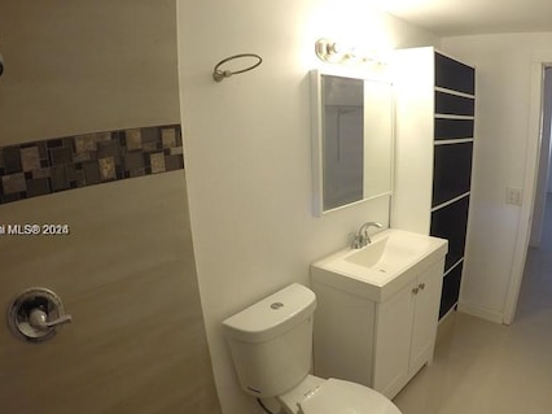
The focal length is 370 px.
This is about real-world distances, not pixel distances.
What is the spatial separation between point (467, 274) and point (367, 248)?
4.43ft

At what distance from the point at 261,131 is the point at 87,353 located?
43.2 inches

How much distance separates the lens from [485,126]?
2768 mm

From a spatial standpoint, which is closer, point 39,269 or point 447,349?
point 39,269

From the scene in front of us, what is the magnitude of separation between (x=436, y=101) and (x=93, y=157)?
6.30 ft

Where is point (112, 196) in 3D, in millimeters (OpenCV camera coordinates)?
(-550, -29, 1347)

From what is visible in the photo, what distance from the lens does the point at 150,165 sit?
4.63 ft

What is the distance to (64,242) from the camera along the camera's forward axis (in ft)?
4.17

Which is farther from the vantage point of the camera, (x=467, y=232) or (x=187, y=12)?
(x=467, y=232)

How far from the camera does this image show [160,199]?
144 centimetres

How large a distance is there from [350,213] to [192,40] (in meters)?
1.27

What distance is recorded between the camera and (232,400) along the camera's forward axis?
1.80 metres

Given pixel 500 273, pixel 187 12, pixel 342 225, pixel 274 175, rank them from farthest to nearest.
pixel 500 273 → pixel 342 225 → pixel 274 175 → pixel 187 12

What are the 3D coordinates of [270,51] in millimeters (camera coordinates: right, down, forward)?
(-15, -675, 1699)

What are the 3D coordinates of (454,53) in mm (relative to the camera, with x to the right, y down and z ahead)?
(1392, -1179, 2850)

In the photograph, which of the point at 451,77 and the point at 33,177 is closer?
the point at 33,177

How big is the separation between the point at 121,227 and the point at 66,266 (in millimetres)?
203

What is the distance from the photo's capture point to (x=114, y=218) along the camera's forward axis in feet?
4.45

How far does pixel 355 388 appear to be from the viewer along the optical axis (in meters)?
1.63

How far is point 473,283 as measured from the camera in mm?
2975

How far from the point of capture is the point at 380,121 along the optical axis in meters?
2.31

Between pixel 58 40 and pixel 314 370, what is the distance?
1.91 metres

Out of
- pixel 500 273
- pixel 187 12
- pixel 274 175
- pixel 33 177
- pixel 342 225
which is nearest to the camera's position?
pixel 33 177
